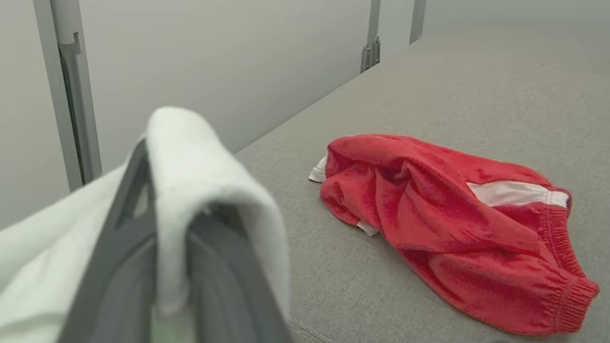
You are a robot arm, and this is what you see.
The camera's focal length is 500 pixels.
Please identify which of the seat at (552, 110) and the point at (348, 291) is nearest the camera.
Closer: the point at (348, 291)

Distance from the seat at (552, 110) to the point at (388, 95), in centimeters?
Looks like 22.3 centimeters.

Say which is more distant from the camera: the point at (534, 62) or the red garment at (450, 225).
I think the point at (534, 62).

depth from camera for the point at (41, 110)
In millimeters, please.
674 millimeters or so.

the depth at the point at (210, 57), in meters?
0.982 meters.

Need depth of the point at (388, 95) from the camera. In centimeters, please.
Its depth is about 84.3 centimeters.

